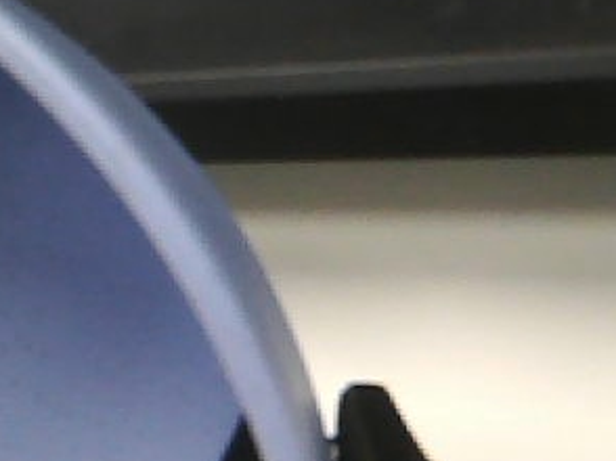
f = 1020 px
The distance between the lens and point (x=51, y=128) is 12.9 cm.
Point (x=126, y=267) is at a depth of 13.6 cm.
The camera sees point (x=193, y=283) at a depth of 9.0 cm.
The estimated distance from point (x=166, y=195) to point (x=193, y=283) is 0.8 cm.
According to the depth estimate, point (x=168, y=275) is 13.4 cm from the camera.
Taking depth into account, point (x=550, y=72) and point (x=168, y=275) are 15.2 cm apart.
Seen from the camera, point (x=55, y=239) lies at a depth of 13.8 cm.
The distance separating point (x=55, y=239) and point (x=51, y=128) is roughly 1.7 cm.
